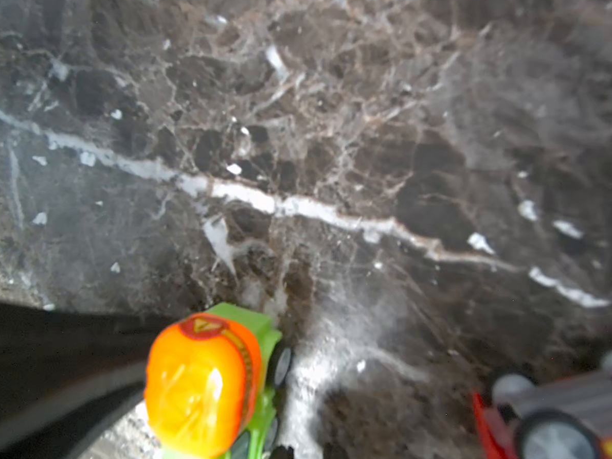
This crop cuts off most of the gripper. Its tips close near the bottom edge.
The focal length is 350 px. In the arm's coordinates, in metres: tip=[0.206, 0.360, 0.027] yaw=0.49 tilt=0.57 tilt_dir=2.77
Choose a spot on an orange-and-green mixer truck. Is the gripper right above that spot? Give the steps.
Orange-and-green mixer truck: at (204, 397)
Going straight down, the gripper lands at: (304, 458)
Error right in the picture ~ -0.014 m
Error up in the picture ~ 0.022 m
Picture right, in the arm's axes = (cos(yaw), sin(yaw)) = (cos(0.49), sin(0.49)) = (0.882, 0.471)
Picture up, in the arm's axes = (-sin(yaw), cos(yaw)) = (-0.471, 0.882)
Move = error right * picture right + error up * picture up = -0.014 * (0.882, 0.471) + 0.022 * (-0.471, 0.882) = (-0.023, 0.013) m
Goal = tip + move = (0.206, 0.360) + (-0.023, 0.013) = (0.183, 0.373) m
Length of the move = sqrt((-0.023)**2 + 0.013**2) = 0.026 m
Lined up (within 0.02 m)? 0.026 >= 0.02, so no
